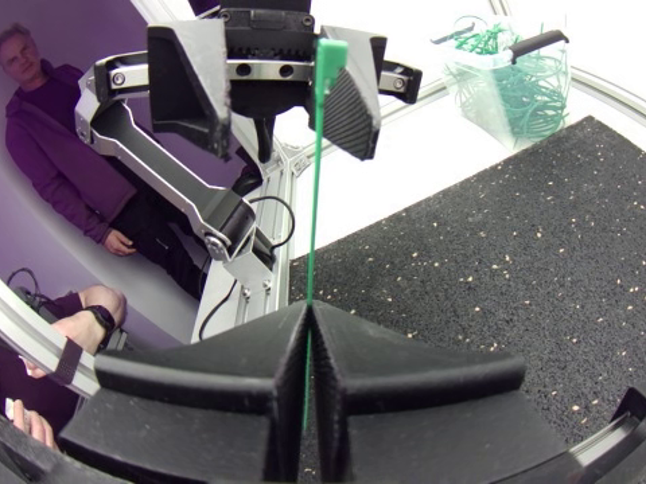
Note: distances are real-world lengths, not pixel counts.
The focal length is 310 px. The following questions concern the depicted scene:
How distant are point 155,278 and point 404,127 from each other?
130.3 centimetres

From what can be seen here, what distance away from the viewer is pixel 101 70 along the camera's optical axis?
0.09 metres

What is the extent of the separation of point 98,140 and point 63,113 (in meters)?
0.99

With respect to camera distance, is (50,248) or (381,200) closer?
(381,200)

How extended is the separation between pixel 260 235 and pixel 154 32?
1.326 ft

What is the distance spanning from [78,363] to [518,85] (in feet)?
1.85

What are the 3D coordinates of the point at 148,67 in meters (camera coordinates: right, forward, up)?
(-0.071, 0.096, 0.071)

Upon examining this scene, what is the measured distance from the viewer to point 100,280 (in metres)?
1.07

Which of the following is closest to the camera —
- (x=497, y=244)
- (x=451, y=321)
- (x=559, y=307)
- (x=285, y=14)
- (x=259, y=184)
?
(x=285, y=14)

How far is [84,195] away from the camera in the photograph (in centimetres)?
92.2

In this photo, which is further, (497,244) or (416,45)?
(416,45)

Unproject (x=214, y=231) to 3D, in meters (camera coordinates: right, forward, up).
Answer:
(-0.140, 0.380, 0.012)

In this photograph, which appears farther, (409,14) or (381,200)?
(409,14)

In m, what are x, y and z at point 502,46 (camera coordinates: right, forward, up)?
(0.334, 0.402, 0.351)

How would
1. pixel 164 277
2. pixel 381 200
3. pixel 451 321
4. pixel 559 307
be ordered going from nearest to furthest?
pixel 559 307
pixel 451 321
pixel 381 200
pixel 164 277

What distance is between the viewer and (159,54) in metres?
0.09

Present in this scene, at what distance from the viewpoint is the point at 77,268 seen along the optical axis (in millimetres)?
1021

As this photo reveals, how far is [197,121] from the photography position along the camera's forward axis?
112 mm

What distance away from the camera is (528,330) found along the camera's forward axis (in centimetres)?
23.5

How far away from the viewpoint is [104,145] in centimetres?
32.7

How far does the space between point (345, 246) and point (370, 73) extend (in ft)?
1.21

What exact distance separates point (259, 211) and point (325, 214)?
0.530 ft

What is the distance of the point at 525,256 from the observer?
286mm
